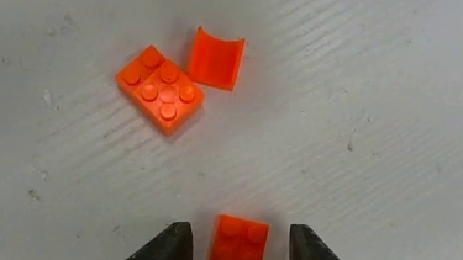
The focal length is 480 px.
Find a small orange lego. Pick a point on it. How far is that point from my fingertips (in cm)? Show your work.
Where the fingertips would meet: pixel (247, 234), depth ≈ 14.9 cm
Small orange lego: pixel (238, 244), depth ≈ 14.6 cm
Forward = object depth - fingertip depth = 14.6 - 14.9 = -0.3 cm
Right of the fingertips ≈ -0.2 cm
Down from the fingertips ≈ 0.3 cm
Distance = sqrt(forward^2 + right^2 + down^2) = sqrt((-0.3)^2 + (-0.2)^2 + 0.3^2) = 0.5 cm
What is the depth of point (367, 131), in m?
0.170
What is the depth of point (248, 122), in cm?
16.3
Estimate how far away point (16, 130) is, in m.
0.150
